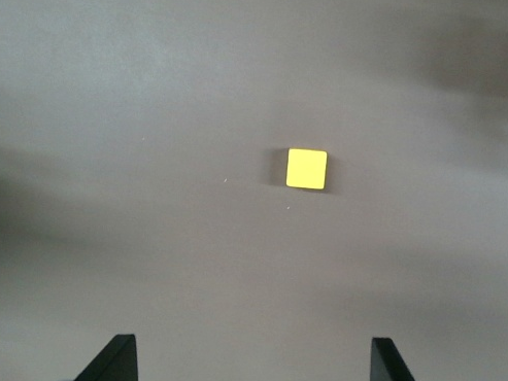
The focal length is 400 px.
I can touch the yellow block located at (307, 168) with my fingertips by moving 1.8 inches right, 2.4 inches up and 14.9 inches forward.
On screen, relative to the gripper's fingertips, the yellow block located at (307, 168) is higher.
